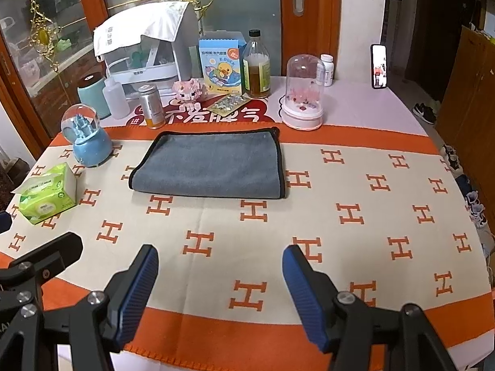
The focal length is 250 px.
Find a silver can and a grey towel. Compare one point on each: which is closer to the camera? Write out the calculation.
Silver can: at (148, 93), depth ≈ 55.7 cm
Grey towel: at (240, 164), depth ≈ 47.8 cm
Depths: 47.8 < 55.7
Closer: grey towel
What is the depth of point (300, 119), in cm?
53.5
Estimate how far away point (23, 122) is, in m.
1.074
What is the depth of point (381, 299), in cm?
28.2
